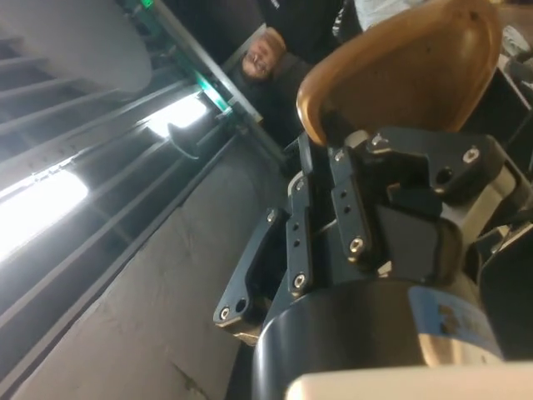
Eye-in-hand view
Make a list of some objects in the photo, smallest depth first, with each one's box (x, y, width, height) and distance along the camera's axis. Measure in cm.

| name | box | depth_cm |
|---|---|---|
| fluorescent ceiling light | [0, 170, 88, 90] | 202.4 |
| fluorescent ceiling light | [147, 93, 60, 45] | 352.1 |

